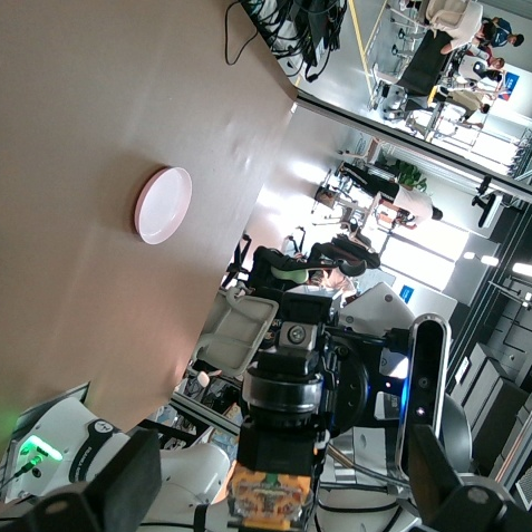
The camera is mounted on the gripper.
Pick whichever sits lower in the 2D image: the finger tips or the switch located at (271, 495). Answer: The switch located at (271, 495)
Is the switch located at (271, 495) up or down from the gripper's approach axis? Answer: Down
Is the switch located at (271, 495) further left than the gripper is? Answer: Yes
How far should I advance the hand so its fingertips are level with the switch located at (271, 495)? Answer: 9.0 cm
